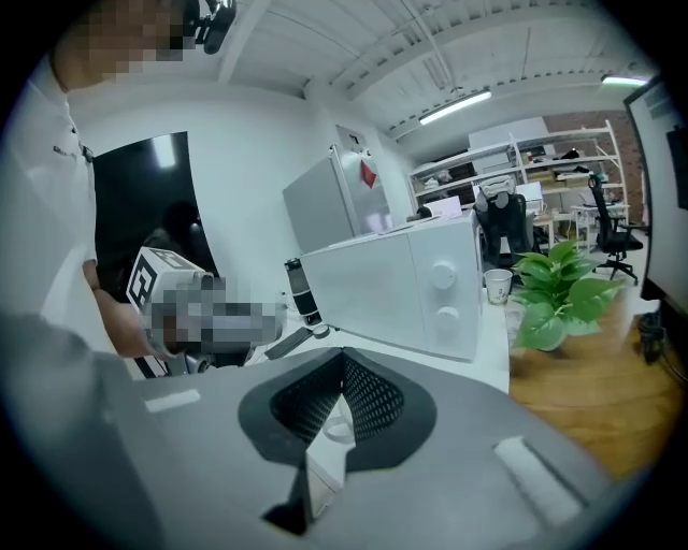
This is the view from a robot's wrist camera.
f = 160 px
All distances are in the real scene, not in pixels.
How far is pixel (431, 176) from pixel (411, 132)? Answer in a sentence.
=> Pixel (431, 176) and pixel (411, 132) are 3.6 ft apart.
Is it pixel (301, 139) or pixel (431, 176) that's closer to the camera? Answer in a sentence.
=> Looking at pixel (301, 139) and pixel (431, 176), what sits nearer the lens is pixel (301, 139).
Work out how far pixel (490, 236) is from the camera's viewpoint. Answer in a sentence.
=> In camera coordinates, pixel (490, 236) has a depth of 4.0 ft.
